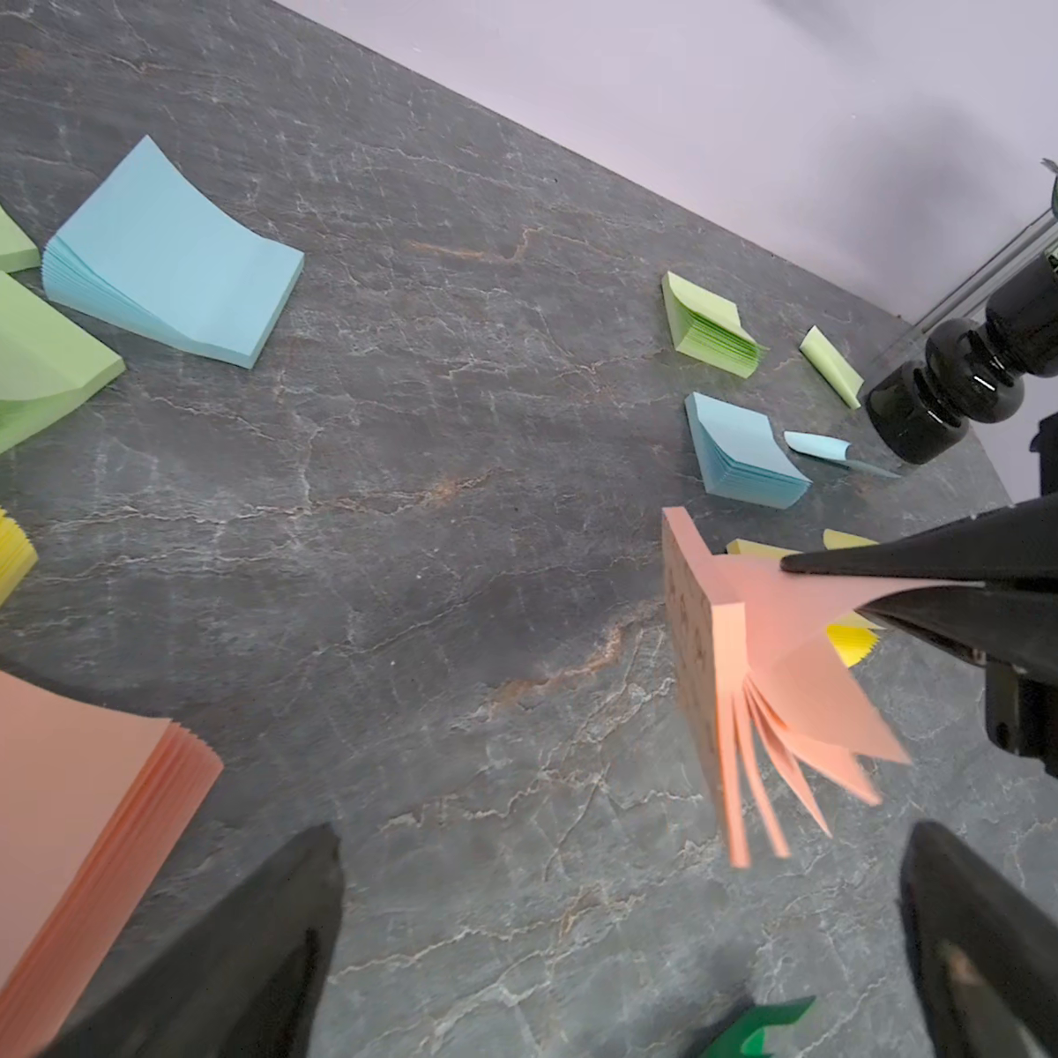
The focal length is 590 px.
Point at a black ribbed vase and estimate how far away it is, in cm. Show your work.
Position in the image: (1033, 336)
Edges: (950, 320), (1016, 409)
Apparent size = √((1016 − 950)² + (409 − 320)²) = 111 px
Actual size ≈ 9.6 cm
Distance from the camera = focal length × actual size / apparent size = 590 × 9.6 / 111 = 51.0 cm
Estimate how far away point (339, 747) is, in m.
0.221
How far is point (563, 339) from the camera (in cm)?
40.3
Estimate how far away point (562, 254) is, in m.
0.451
